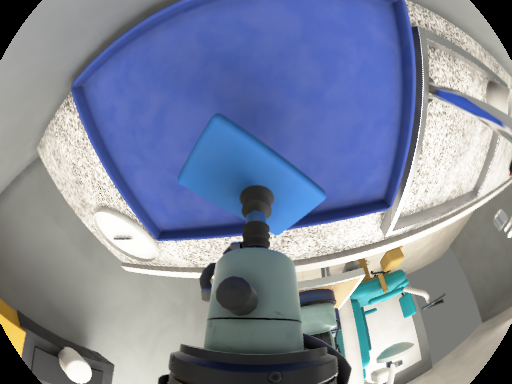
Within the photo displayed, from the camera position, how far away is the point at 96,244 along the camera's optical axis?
0.553 meters

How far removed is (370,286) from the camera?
3.734 ft

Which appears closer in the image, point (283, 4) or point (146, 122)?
point (283, 4)

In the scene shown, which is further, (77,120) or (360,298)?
(360,298)

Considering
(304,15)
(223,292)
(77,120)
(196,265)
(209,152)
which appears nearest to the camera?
(223,292)

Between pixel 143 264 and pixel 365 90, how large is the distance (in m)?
0.788

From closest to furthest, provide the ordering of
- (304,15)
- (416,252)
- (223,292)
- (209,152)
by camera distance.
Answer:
(223,292), (209,152), (304,15), (416,252)

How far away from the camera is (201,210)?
12.47 inches

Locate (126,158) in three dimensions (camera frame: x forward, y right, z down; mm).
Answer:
(246, -231, -60)

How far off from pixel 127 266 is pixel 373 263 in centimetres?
332.4

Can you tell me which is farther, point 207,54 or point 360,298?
point 360,298

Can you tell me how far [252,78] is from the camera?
180mm

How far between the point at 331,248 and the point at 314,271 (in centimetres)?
235.7

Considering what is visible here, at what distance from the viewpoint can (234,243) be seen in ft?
0.307

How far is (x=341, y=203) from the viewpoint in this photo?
0.301m

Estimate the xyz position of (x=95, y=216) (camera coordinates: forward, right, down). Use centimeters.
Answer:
(36.0, -48.4, 7.4)

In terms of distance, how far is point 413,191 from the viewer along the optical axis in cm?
28.8

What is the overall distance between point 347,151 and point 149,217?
40.4cm

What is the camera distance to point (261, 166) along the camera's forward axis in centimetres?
10.8

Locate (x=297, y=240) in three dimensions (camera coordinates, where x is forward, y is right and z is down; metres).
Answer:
(0.383, 0.096, 0.112)

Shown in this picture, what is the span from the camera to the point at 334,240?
38.6 cm

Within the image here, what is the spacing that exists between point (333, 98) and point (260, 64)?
103 mm

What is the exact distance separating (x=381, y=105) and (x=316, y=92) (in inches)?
4.19
